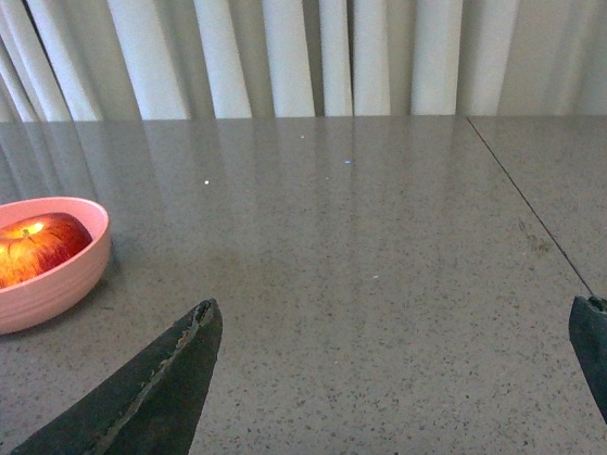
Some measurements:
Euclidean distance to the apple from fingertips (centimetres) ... 30
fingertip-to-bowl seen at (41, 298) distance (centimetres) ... 27
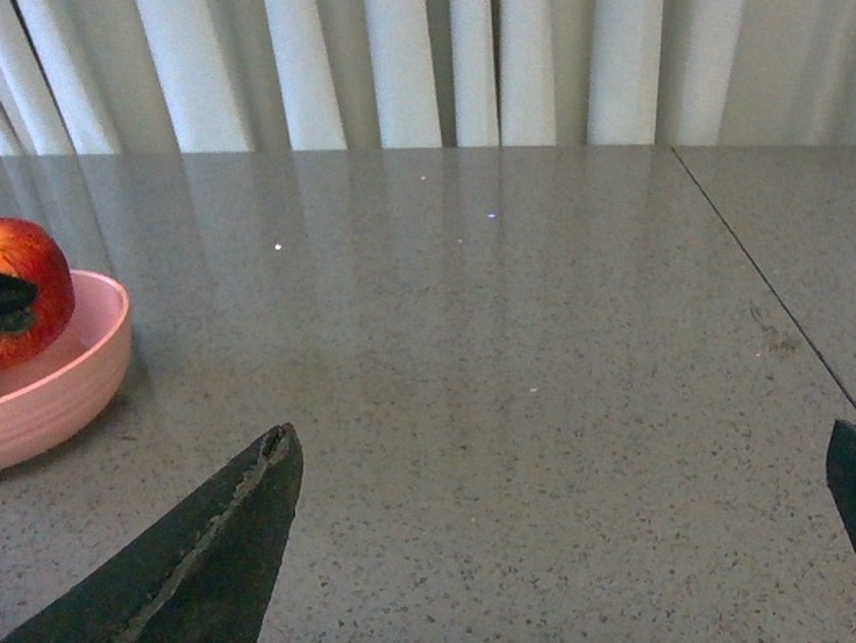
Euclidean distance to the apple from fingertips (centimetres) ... 31
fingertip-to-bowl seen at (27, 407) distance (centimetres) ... 27
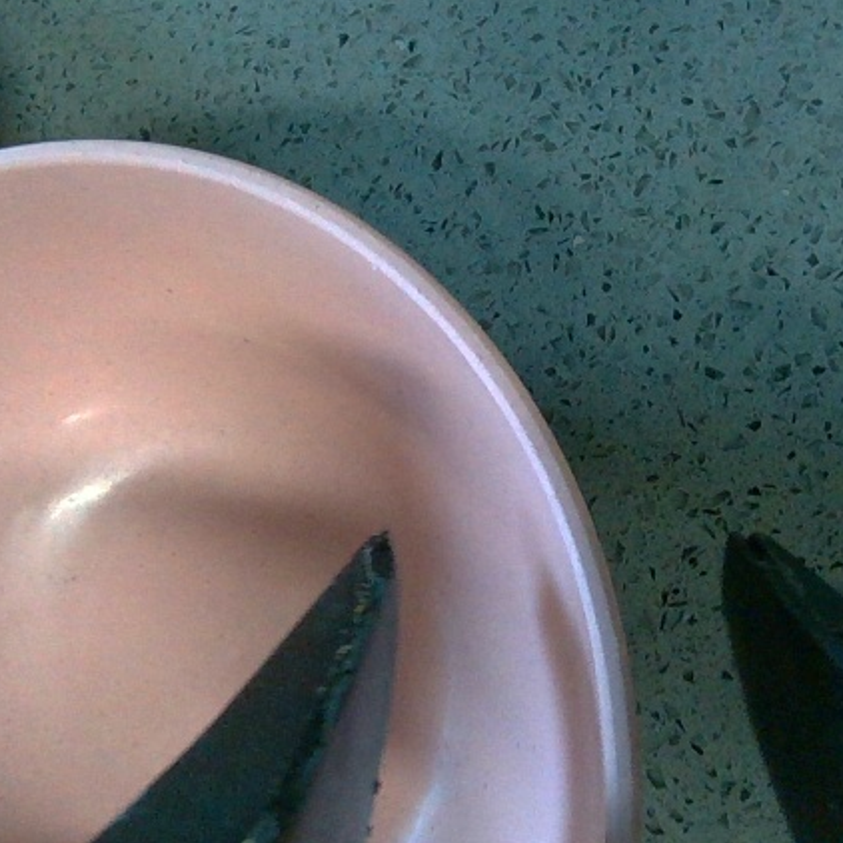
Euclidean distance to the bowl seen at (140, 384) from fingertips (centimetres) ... 7
